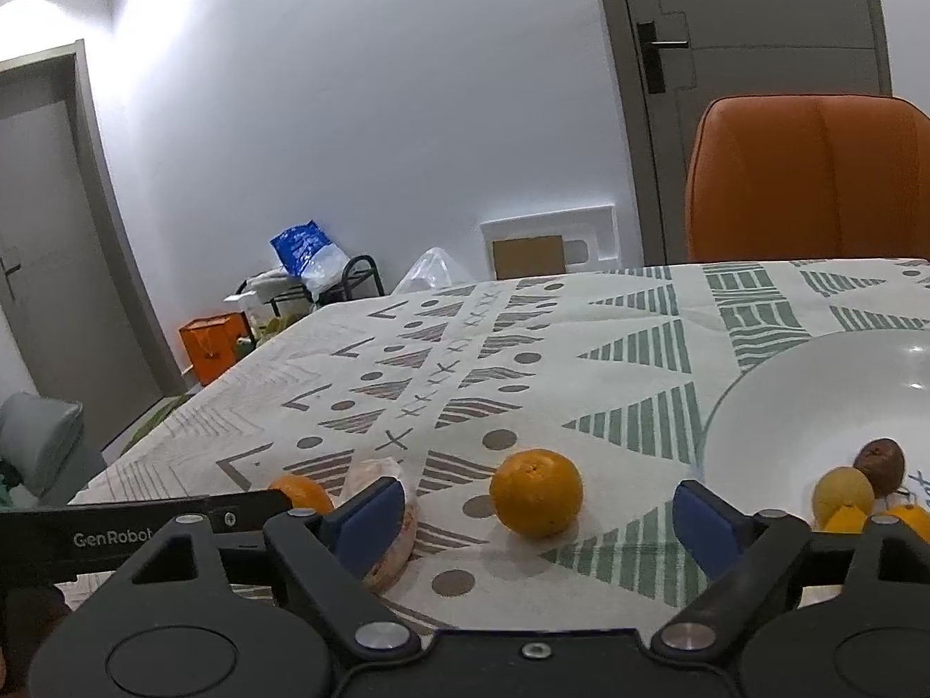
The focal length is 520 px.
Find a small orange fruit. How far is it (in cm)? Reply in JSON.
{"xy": [535, 487], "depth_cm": 21.2}
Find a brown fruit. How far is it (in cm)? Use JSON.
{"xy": [880, 459], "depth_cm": 17.8}
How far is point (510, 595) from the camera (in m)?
0.194
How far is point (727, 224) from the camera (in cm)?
61.0
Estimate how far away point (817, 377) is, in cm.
23.2
